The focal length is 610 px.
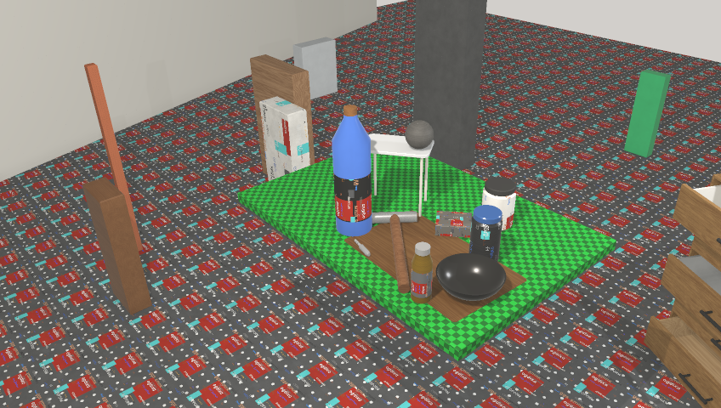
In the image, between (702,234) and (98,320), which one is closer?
(702,234)

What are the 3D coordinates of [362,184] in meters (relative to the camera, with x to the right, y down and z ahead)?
(0.005, -0.046, 1.389)

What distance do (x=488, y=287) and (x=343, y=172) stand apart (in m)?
0.406

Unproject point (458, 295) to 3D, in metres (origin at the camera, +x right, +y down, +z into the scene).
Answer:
(0.194, 0.181, 1.203)

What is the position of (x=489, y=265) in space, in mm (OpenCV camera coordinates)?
(274, 131, 1292)

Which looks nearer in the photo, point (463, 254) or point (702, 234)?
point (463, 254)

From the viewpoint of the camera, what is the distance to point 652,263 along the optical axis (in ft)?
8.582

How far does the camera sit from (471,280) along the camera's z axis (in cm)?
129.2

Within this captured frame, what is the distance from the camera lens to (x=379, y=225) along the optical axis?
4.896 ft

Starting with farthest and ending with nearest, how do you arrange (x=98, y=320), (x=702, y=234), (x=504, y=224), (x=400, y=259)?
(x=98, y=320) → (x=702, y=234) → (x=504, y=224) → (x=400, y=259)

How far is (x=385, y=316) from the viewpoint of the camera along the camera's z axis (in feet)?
7.749

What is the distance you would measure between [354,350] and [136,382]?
2.514ft

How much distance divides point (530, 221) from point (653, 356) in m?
1.027

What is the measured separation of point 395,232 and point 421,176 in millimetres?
156

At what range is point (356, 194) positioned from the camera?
4.578 feet

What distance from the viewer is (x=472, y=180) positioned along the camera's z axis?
5.519ft

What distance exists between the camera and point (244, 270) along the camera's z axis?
264.0 centimetres

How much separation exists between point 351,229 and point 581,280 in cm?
146.1

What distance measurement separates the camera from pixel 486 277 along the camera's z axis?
4.223 ft

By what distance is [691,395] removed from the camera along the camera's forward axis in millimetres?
1993

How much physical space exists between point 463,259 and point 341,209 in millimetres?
311

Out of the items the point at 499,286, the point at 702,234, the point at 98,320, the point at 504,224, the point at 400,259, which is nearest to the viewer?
the point at 499,286
